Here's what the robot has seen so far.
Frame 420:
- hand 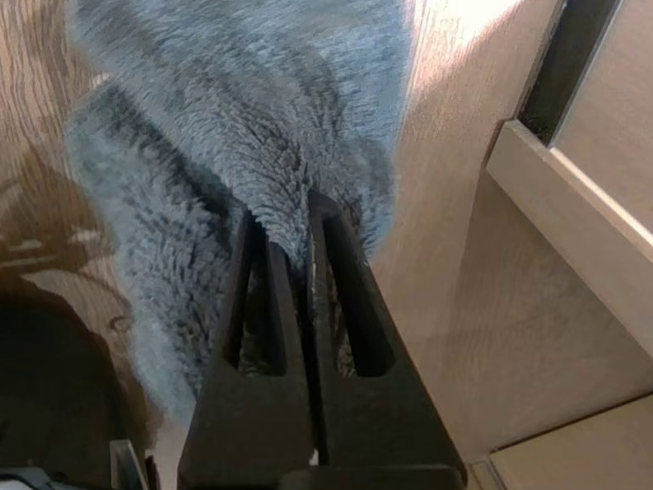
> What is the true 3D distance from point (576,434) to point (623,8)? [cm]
93.2
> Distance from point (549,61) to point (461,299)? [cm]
35.0
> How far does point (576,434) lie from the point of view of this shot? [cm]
112.6
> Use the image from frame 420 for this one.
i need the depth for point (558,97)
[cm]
49.4
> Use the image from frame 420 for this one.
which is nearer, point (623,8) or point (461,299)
point (623,8)
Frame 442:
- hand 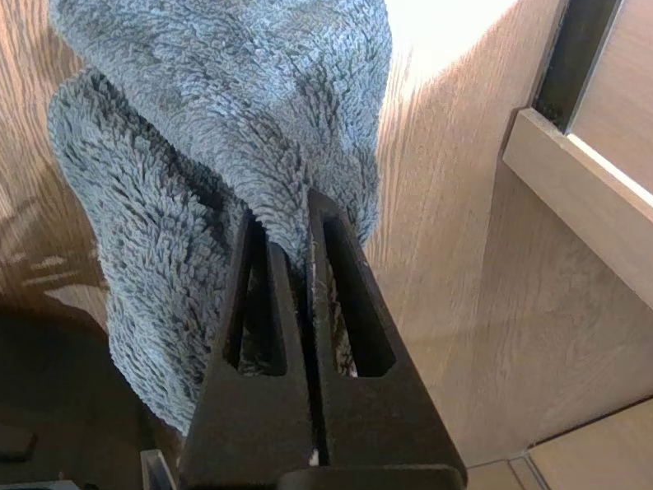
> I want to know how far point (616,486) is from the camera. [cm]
104.3
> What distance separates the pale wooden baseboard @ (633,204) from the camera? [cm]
42.2
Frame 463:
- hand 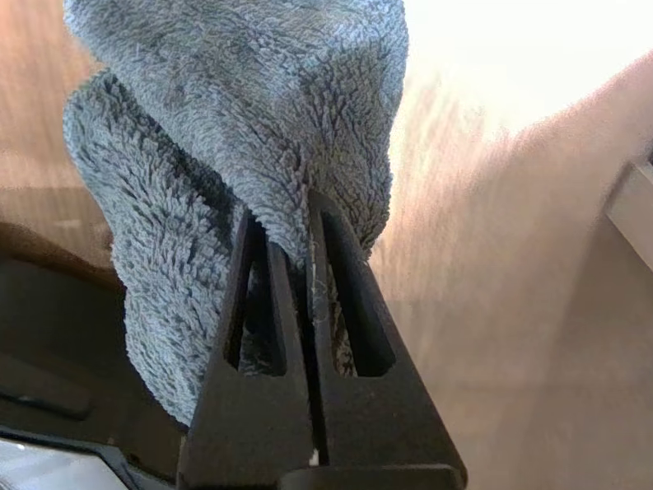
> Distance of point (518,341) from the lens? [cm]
70.2
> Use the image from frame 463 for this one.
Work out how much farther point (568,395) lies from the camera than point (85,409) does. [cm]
44.0
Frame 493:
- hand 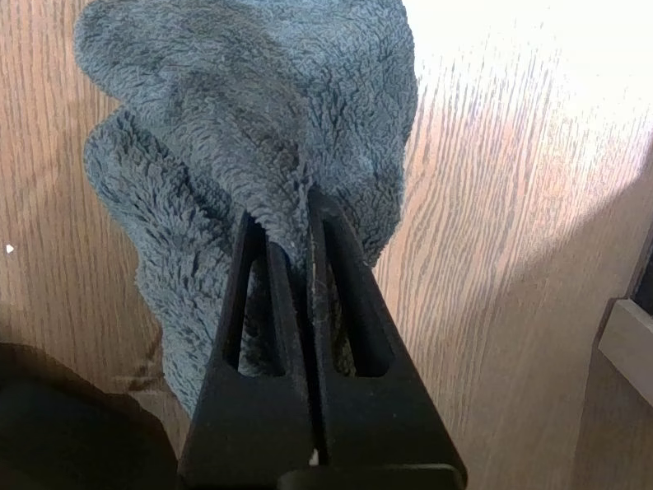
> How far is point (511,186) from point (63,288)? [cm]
43.0
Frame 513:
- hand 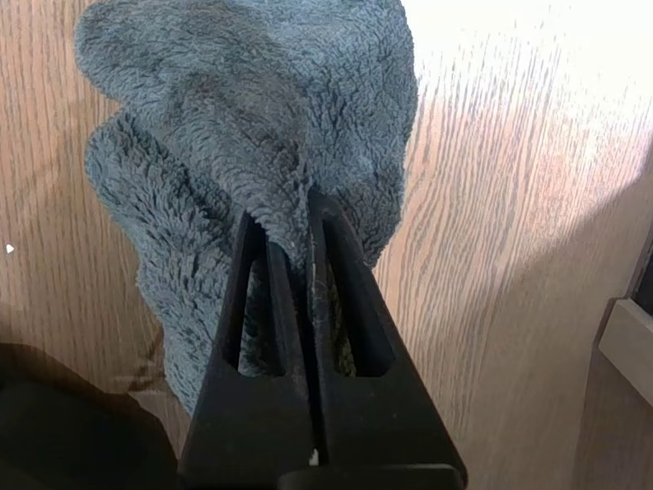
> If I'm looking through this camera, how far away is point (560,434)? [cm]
64.9
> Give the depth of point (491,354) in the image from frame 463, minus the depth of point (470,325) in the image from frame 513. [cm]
15.1
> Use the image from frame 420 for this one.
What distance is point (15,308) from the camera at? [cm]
47.0
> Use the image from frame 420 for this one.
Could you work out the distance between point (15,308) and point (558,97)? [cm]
53.6
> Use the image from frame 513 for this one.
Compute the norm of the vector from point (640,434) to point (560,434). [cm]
9.2
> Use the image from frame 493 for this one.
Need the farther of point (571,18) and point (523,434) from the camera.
point (523,434)
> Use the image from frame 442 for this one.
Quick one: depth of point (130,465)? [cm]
43.3
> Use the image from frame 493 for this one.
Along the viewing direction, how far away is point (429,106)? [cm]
45.8
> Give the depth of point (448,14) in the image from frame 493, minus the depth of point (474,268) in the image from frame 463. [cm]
-17.9
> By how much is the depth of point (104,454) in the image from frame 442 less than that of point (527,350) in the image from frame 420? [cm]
51.9
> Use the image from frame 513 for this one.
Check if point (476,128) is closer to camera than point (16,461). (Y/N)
N.
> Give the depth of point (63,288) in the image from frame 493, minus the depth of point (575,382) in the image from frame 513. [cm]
-13.0
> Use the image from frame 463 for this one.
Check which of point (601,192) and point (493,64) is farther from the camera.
point (601,192)
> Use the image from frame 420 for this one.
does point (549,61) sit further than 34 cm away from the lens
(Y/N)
Y.
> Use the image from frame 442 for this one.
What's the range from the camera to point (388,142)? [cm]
52.7
